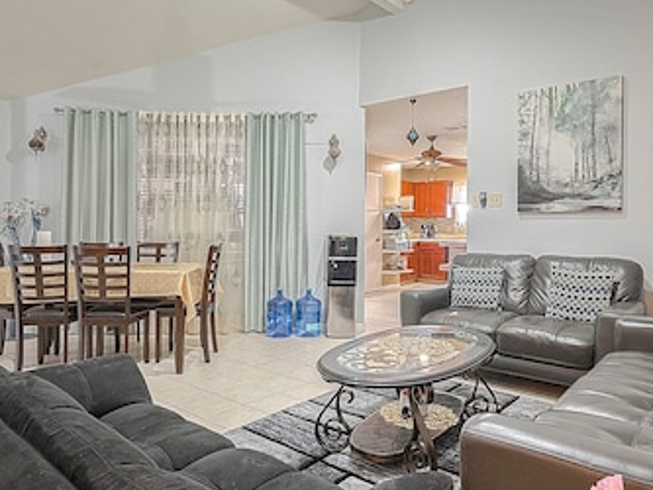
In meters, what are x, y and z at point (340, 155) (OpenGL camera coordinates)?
(0.14, 0.98, -5.80)

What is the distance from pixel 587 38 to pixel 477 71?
94cm

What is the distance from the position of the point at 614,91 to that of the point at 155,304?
393 centimetres

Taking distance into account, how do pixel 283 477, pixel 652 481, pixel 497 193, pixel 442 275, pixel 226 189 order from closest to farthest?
pixel 652 481 → pixel 283 477 → pixel 497 193 → pixel 226 189 → pixel 442 275

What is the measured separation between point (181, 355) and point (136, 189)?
2.31 m

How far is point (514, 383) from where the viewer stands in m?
3.86

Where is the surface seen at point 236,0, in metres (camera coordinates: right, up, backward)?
(-0.81, 2.19, -4.72)

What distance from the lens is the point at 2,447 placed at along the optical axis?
0.92 metres

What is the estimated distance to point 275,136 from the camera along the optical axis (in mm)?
5678

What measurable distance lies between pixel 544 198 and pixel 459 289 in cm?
105

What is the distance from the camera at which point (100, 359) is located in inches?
90.5

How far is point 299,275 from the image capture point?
5715 millimetres

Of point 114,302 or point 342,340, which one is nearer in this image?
point 114,302

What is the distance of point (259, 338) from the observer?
5392 millimetres

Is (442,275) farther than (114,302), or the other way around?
(442,275)

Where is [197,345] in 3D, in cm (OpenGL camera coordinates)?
(-123, -95, -505)

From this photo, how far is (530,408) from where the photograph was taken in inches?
129

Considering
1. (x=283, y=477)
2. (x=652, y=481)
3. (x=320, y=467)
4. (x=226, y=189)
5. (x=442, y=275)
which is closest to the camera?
(x=652, y=481)

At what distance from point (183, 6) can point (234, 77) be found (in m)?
1.28

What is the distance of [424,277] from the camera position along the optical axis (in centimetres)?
1025

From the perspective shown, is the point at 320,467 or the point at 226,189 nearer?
the point at 320,467

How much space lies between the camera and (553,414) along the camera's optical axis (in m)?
2.04

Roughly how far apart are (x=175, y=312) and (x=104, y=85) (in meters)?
2.92
